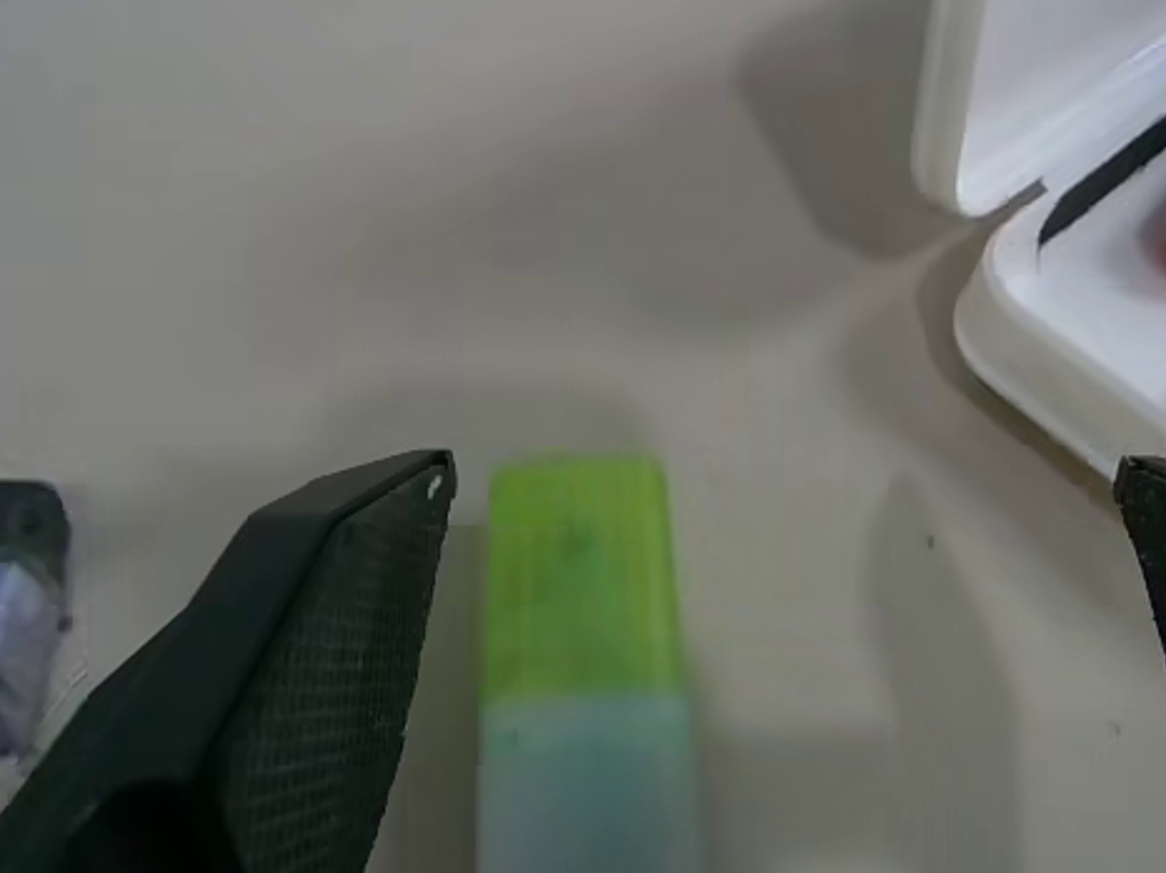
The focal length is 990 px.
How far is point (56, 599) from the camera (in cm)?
13.1
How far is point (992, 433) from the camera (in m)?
0.169
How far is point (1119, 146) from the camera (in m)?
0.191
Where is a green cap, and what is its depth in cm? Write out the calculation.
Location: (581, 606)
Opposite edges: (486, 583), (670, 570)
Size in pixels = sqrt((670 - 486)^2 + (583 - 570)^2) = 184 px
Physical size ≈ 2.3 cm
Depth = focal length * physical size / size in pixels = 990 * 2.3 / 184 = 12.4 cm
